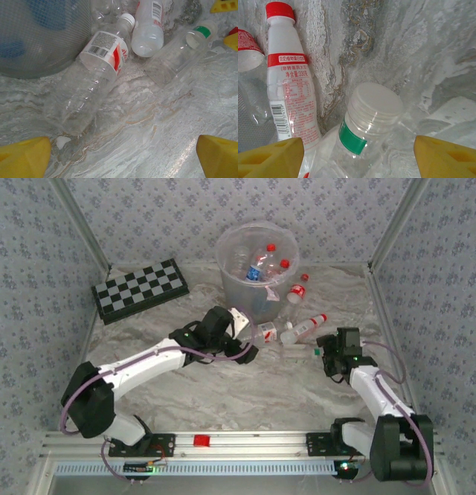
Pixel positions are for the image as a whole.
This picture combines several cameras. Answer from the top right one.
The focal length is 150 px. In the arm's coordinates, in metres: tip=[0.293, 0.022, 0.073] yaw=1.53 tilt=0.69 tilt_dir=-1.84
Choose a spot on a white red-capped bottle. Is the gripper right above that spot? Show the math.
White red-capped bottle: at (290, 89)
Where the gripper would land: (369, 135)
Error right in the picture ≈ -0.106 m
Error up in the picture ≈ 0.015 m
Picture right, in the arm's axes = (cos(yaw), sin(yaw)) = (cos(1.53), sin(1.53)) = (0.041, 0.999)
Picture up, in the arm's axes = (-sin(yaw), cos(yaw)) = (-0.999, 0.041)
Move = error right × picture right + error up × picture up = -0.106 × (0.041, 0.999) + 0.015 × (-0.999, 0.041) = (-0.019, -0.105) m
Target = tip + move = (0.293, 0.022) + (-0.019, -0.105) = (0.274, -0.083) m
Length of the move = √((-0.019)² + (-0.105)²) = 0.107 m
Lined up (within 0.02 m)? 0.107 ≥ 0.02, so no
